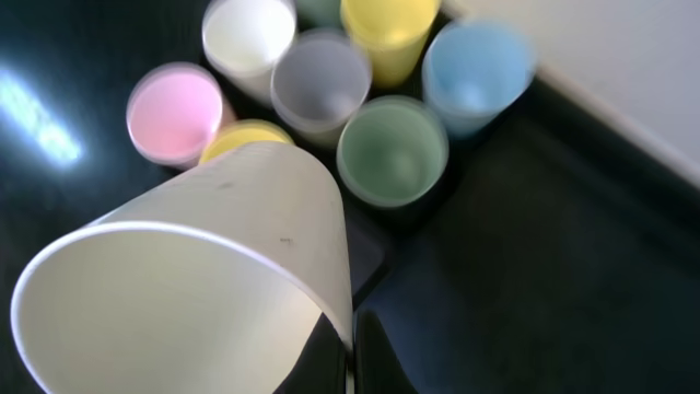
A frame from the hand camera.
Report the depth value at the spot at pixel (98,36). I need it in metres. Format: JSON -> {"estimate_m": 0.427}
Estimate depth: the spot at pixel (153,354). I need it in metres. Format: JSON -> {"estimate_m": 0.108}
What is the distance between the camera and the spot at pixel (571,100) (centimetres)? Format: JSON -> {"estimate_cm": 35.7}
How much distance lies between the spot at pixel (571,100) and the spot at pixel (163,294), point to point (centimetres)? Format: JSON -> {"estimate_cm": 39.5}
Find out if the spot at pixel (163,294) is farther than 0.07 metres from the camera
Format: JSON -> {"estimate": true}
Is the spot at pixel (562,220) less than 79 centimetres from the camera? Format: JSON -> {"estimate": true}
